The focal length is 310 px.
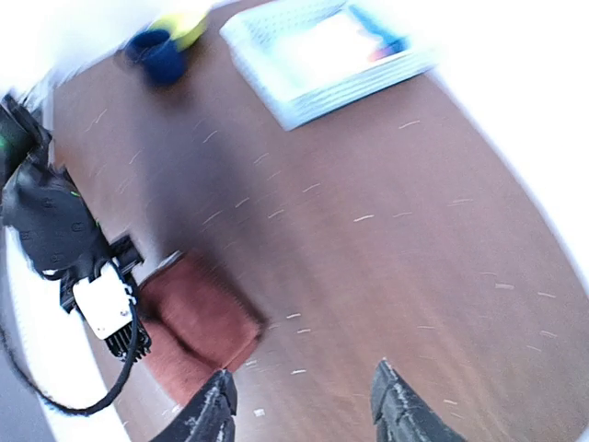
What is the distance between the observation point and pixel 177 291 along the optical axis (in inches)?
13.77

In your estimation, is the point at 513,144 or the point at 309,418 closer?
the point at 309,418

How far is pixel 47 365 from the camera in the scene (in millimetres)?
315

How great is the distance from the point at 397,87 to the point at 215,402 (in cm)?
52.9

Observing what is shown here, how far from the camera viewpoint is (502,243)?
384mm

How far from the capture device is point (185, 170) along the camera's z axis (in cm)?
42.3

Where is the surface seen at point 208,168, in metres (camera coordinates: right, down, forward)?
(-0.128, -0.072, 0.424)

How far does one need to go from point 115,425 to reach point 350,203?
0.435 m

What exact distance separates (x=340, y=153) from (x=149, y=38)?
39.3 centimetres

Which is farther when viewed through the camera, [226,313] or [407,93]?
[407,93]

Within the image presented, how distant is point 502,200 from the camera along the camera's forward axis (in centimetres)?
40.8

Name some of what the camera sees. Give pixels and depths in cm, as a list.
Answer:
- rust towel (198, 322): 33.7 cm

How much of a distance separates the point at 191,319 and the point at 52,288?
24.3 centimetres

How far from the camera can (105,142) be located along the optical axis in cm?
44.6

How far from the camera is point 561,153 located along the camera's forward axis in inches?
14.08

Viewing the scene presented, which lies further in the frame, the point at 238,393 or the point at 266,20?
the point at 266,20

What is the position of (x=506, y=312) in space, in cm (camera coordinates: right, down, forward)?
(28.4, 12.8, 34.9)

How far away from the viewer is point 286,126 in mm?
449
